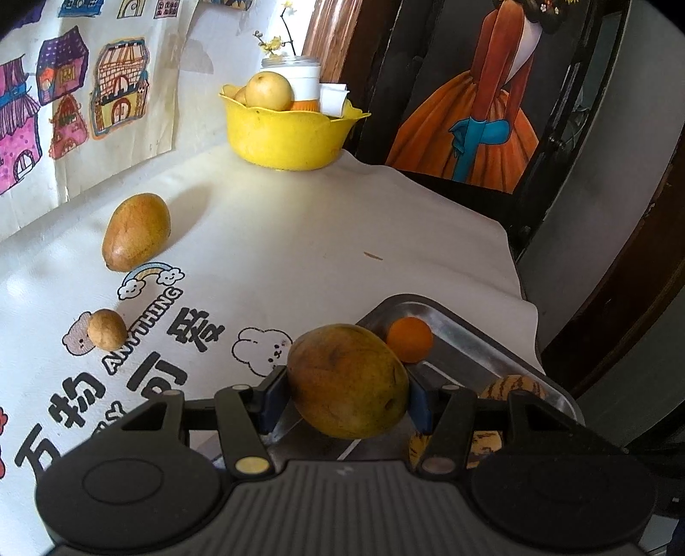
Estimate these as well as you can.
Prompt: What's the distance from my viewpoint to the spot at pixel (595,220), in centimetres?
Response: ~92.8 centimetres.

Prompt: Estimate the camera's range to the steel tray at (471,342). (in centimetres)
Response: ~24.7 centimetres.

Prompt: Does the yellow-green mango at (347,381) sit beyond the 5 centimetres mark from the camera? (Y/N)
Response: Y.

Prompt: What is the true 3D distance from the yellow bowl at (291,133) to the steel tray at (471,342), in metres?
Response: ~0.307 metres.

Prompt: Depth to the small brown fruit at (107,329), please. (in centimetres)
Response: ~15.4 centimetres.

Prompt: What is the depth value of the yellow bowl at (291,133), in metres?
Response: ~0.345 metres.

